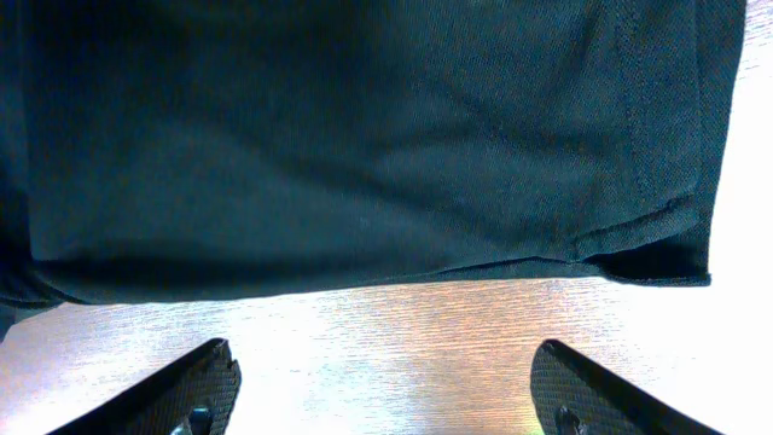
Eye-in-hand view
how much distance between gripper fingers and the black cloth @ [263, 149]
Something like 11 cm.
